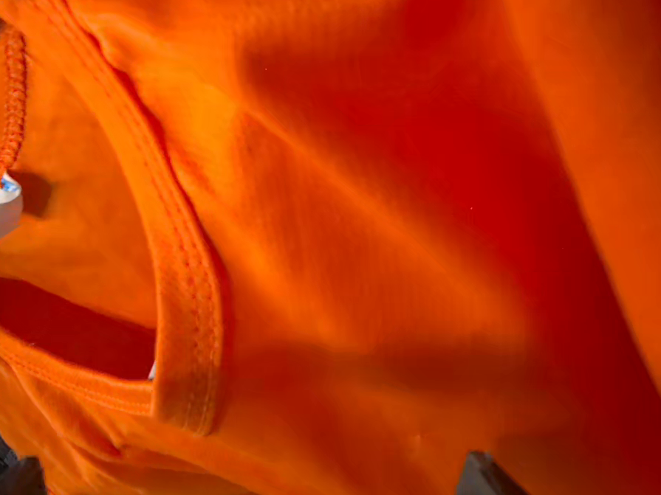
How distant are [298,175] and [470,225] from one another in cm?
3.1

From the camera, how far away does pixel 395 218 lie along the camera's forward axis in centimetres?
9.0

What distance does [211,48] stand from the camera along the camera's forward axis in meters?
0.08

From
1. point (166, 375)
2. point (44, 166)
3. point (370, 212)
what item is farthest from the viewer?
point (44, 166)

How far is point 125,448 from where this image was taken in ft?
0.59

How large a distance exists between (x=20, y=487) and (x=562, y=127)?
0.327ft

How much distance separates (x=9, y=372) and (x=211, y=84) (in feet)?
0.54

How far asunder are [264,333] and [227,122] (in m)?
0.05

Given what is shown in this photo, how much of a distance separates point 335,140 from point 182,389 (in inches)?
2.64

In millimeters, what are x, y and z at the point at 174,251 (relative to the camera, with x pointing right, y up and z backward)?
(-34, -1, -103)

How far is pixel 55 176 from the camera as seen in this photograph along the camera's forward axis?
0.14 metres

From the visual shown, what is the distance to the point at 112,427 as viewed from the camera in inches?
6.80

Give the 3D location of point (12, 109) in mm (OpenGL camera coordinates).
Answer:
(-91, 37, -126)

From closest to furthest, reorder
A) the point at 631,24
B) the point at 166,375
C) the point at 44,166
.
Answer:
the point at 631,24 → the point at 166,375 → the point at 44,166

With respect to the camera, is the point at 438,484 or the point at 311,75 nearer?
the point at 311,75

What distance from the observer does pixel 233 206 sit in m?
0.10

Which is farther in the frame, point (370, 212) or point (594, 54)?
point (370, 212)

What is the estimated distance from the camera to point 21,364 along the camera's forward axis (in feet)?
0.56

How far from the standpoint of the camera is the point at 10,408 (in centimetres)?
19.8

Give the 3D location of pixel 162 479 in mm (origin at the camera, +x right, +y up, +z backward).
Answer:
(-66, -83, -190)

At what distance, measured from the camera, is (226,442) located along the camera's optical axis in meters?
0.12

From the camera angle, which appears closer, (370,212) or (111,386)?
(370,212)

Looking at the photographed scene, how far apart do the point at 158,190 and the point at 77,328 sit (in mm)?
97
